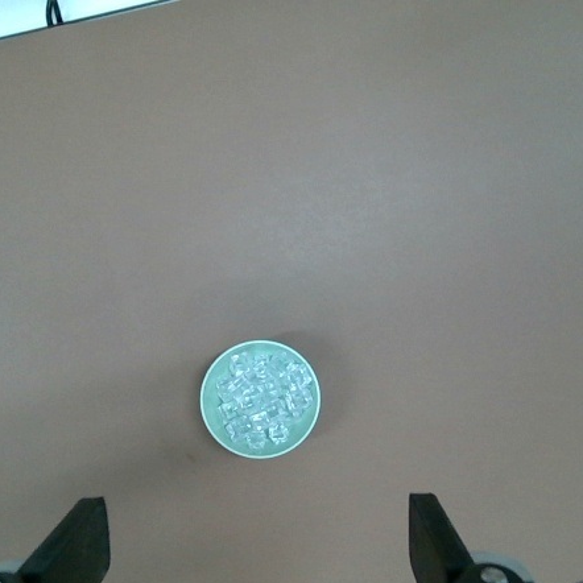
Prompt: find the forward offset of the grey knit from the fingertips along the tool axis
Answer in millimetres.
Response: I can't spot any grey knit.

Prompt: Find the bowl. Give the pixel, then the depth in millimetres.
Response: (214,420), 586 millimetres

